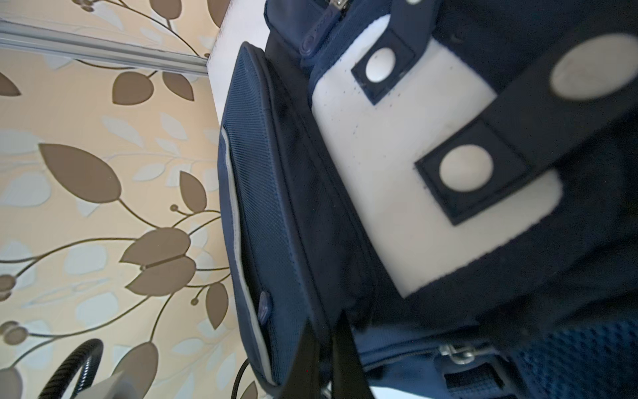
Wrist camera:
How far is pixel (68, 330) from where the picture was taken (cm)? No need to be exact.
~45 centimeters
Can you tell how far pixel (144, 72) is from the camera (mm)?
~575 millimeters
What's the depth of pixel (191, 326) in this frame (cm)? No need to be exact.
~60 centimeters
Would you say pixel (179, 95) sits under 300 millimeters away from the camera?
no
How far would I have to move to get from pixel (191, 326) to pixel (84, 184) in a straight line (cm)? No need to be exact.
~40 centimeters
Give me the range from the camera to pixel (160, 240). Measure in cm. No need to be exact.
~57 centimeters
